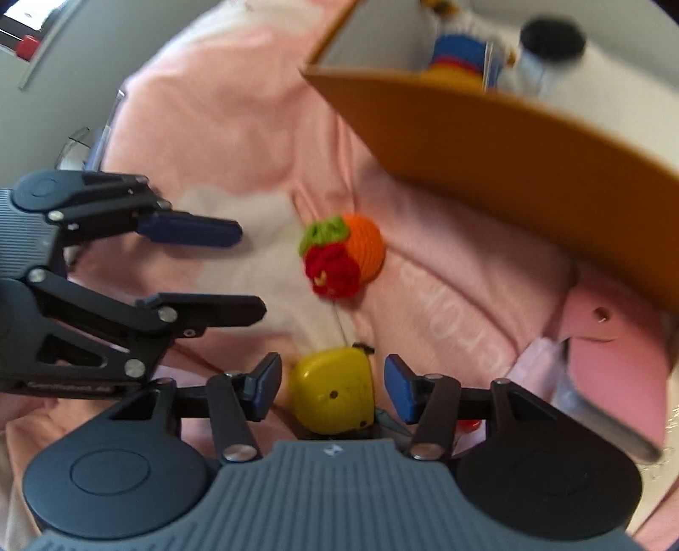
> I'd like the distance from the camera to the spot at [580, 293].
131 mm.
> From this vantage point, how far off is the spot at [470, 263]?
176 mm.
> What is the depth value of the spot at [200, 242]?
183 mm.
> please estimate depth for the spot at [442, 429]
65 mm.
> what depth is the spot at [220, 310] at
137 mm.
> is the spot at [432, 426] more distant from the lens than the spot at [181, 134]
No.
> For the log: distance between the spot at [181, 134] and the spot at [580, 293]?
268 mm.
